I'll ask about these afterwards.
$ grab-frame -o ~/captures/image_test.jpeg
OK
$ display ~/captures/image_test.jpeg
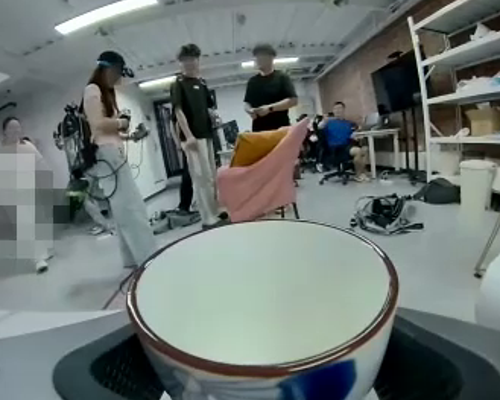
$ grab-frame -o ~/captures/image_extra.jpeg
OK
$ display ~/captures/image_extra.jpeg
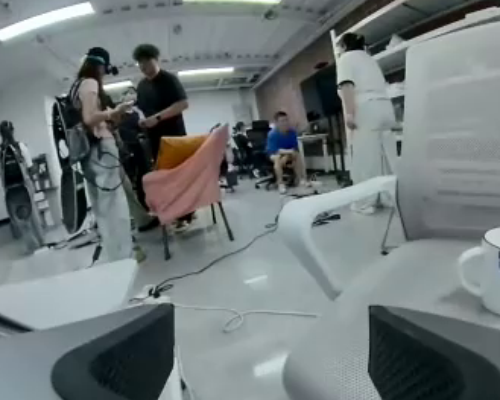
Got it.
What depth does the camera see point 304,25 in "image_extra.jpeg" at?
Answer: about 3.58 meters
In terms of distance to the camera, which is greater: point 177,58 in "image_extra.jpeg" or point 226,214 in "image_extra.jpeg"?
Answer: point 177,58 in "image_extra.jpeg"
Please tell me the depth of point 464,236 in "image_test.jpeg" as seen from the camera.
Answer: about 1.12 meters
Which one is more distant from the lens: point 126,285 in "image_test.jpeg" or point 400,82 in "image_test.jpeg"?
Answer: point 400,82 in "image_test.jpeg"
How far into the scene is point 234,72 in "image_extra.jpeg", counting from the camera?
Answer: about 4.93 meters
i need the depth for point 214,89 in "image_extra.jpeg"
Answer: about 5.10 meters
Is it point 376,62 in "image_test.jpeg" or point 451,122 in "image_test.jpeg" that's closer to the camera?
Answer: point 451,122 in "image_test.jpeg"
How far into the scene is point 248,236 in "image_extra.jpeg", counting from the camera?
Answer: about 1.74 meters
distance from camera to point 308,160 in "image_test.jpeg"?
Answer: about 5.12 meters
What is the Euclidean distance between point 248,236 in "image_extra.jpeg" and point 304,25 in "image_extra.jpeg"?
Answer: about 4.12 meters
